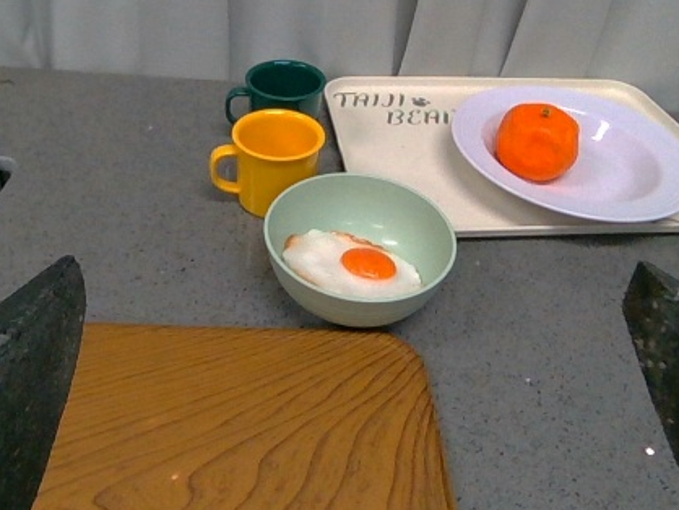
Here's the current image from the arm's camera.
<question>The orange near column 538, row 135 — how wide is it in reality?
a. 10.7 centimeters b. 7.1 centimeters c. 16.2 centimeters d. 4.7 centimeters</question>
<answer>b</answer>
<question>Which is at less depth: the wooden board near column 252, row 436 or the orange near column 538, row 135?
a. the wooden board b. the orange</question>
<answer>a</answer>
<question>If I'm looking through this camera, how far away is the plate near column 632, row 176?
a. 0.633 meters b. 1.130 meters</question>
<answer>a</answer>
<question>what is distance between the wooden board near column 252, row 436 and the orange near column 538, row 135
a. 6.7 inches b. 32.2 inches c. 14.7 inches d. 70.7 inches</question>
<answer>c</answer>
